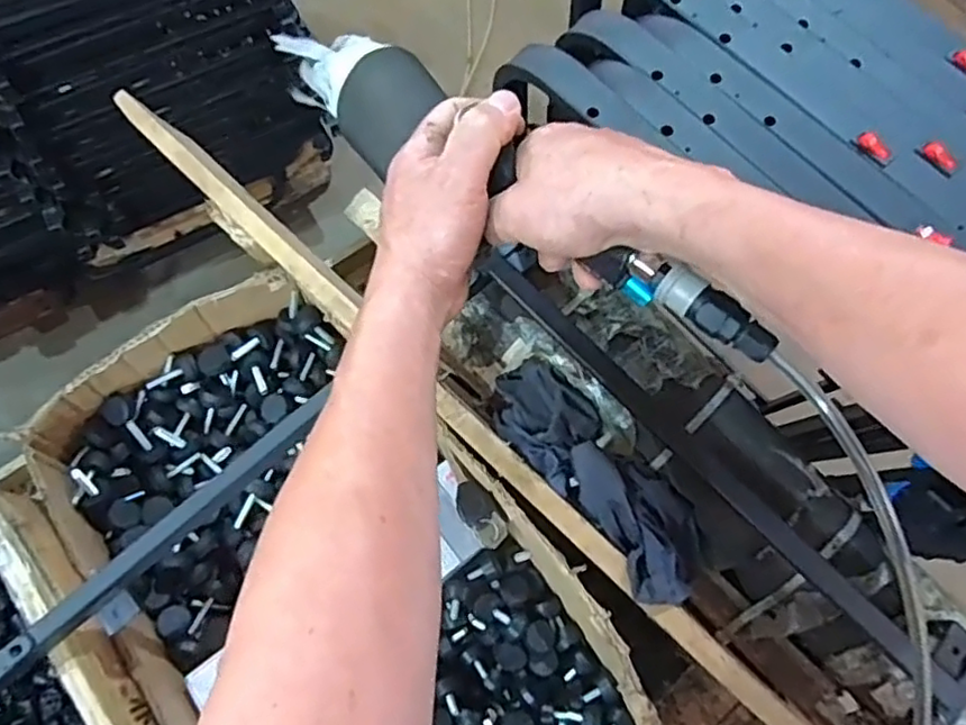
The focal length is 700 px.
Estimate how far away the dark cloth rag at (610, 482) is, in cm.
60.1
